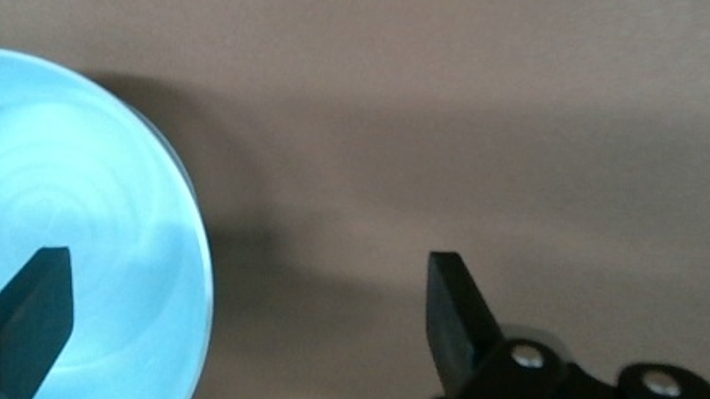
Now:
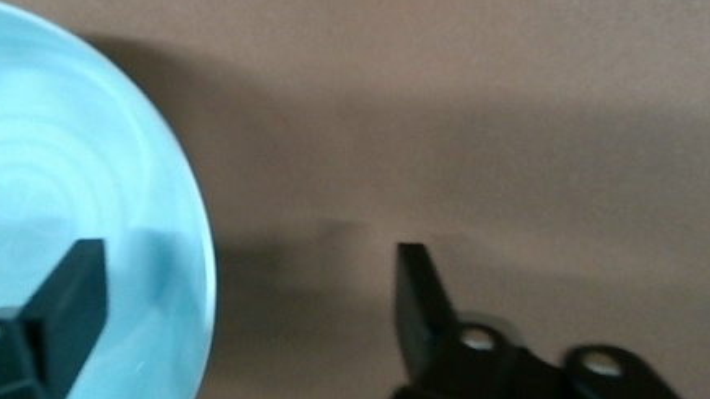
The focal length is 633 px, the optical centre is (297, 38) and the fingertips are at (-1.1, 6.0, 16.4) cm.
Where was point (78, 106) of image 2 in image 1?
[97, 135]
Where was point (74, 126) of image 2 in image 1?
[93, 152]
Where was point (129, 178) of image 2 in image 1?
[140, 196]
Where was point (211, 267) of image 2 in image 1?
[208, 271]
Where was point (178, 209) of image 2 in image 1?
[182, 222]
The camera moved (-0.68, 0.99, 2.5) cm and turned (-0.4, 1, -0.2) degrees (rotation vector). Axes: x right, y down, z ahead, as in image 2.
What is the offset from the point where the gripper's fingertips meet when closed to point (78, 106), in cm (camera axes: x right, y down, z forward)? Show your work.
Same point in image 1: (97, 135)
Lens distortion: small
With the camera's turn undone = (97, 135) rotated by (0.4, -1, 0.2) degrees = (85, 130)
Shift in y = 130 − 106 = 24 px
Pixels from centre = 130 − 38 = 92 px
Depth = (focal length × move down − pixels from centre × move ahead) ÷ shift = (633 × 0.99 − 92 × 2.5) ÷ 24 = (626.67 − 230) ÷ 24 = 396.67 ÷ 24 = 16.5 cm
Right of the camera = (x − centre x) × depth ÷ focal length = (78 − 297) × 16.5 ÷ 633 = -5.7 cm
Down from the camera = (y − centre y) × depth ÷ focal length = (106 − 38) × 16.5 ÷ 633 = 1.8 cm
Offset = (right, down, depth) − fingertips = (-5.7, 1.8, 16.5) − (-1.1, 6.0, 16.4) = (-4.6, -4.2, 0.1) cm
Between the fingers? no
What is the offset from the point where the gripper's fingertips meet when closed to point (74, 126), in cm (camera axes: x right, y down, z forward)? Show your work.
Same point in image 1: (93, 152)
Lens distortion: small, but the point shifts too little to triangulate reliably
Estimated depth ≈ 16.5 cm
Right of the camera = (x − centre x) × depth ÷ focal length = (74 − 297) × 16.5 ÷ 633 = -5.8 cm
Down from the camera = (y − centre y) × depth ÷ focal length = (126 − 38) × 16.5 ÷ 633 = 2.3 cm
Offset = (right, down, depth) − fingertips = (-5.8, 2.3, 16.5) − (-1.1, 6.0, 16.4) = (-4.7, -3.7, 0.1) cm
Between the fingers? no
